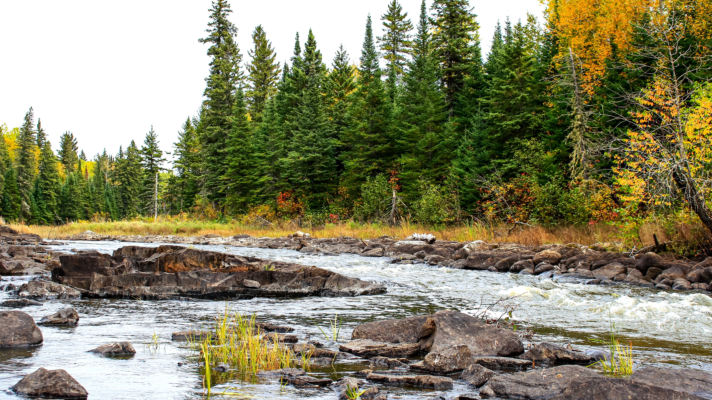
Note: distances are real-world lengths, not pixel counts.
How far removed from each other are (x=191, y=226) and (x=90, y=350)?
3693 cm

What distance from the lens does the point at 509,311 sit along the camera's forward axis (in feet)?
25.8

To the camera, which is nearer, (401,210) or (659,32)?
(659,32)

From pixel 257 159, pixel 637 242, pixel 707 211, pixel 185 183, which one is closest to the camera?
pixel 707 211

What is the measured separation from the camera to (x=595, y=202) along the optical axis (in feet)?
63.2

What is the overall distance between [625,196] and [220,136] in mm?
40676

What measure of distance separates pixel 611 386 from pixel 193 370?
3826 mm

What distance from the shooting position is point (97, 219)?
2128 inches

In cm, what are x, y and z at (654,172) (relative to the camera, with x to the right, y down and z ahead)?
(718, -66, 1198)

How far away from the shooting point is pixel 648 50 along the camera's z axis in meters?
16.9

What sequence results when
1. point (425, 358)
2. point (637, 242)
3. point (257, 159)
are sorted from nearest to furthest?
point (425, 358) < point (637, 242) < point (257, 159)

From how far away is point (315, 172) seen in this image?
127 feet

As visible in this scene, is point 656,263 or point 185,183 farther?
point 185,183

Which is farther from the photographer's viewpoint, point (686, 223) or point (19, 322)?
point (686, 223)

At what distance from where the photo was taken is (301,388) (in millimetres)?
4493

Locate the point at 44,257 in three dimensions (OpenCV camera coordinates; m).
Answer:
(-10.00, 1.84, 15.83)

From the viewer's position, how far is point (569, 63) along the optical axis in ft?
78.3

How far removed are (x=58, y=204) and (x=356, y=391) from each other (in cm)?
8702

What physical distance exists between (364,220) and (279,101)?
55.9 feet

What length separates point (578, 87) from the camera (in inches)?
910

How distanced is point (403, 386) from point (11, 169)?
84.2 meters

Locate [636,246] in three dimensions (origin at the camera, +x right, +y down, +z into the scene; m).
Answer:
(8.68, 1.43, 15.38)

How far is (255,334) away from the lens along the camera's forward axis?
637cm
